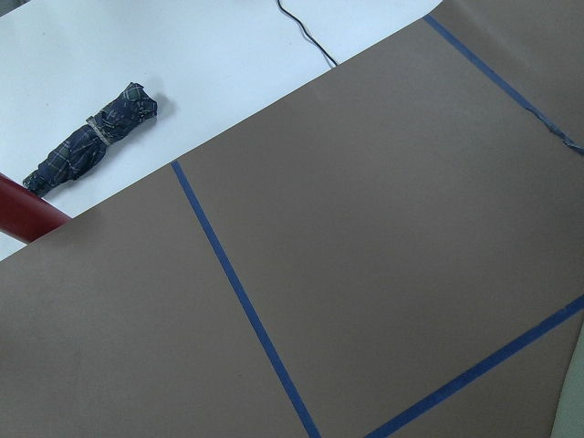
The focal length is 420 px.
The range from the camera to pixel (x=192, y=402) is 0.43 metres.
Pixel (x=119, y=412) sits 0.44 metres from the camera.
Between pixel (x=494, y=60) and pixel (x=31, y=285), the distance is 0.65 metres.
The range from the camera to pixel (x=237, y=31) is 0.78 metres.
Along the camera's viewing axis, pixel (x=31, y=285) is 0.52 metres out.
